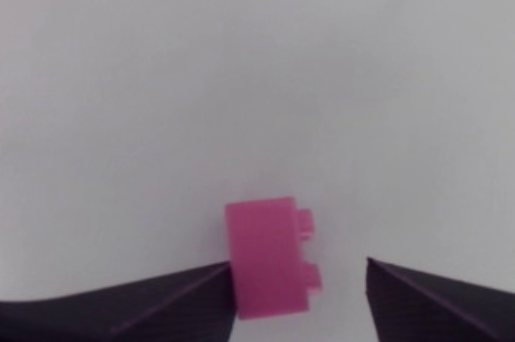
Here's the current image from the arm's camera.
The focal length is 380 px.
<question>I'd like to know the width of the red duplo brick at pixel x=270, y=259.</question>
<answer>2.2 centimeters</answer>
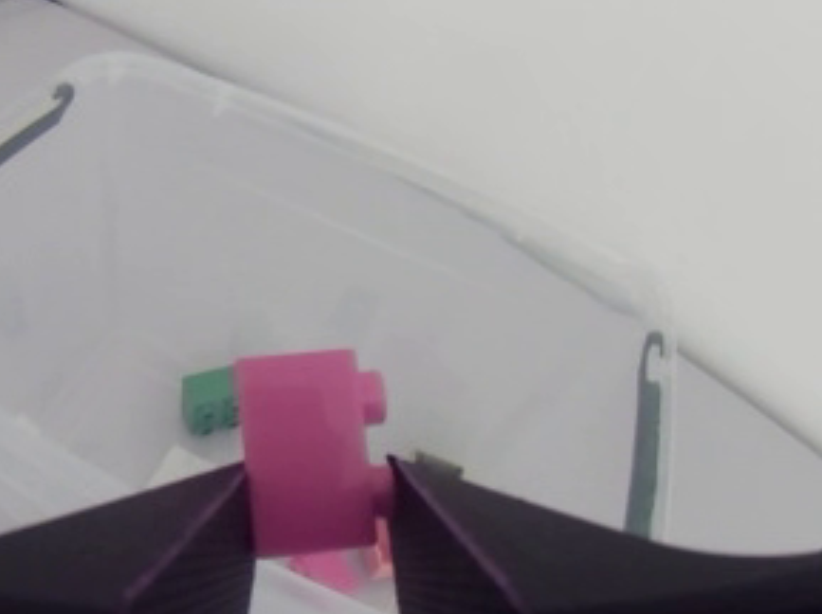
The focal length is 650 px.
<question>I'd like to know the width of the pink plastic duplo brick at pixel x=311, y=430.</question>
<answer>1.8 centimeters</answer>
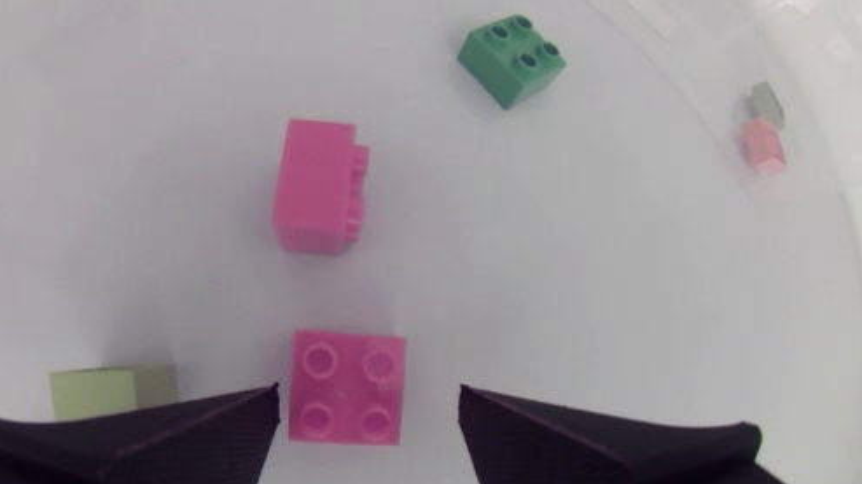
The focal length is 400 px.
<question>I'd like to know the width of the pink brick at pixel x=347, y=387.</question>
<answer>3.1 centimeters</answer>
